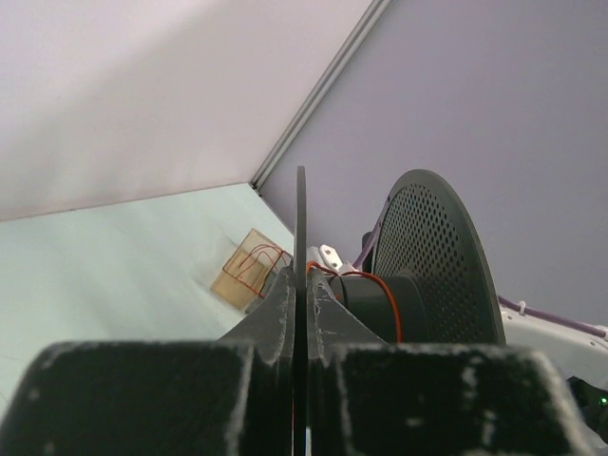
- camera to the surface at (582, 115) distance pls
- ~701 millimeters
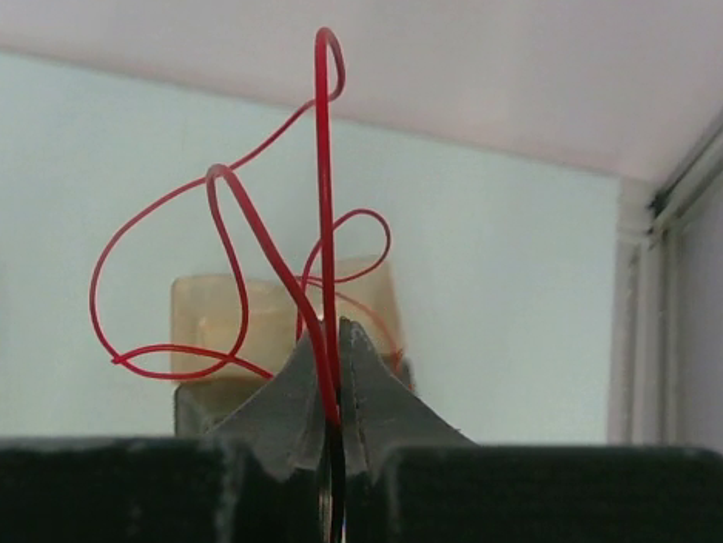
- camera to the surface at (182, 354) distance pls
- ~460 millimeters
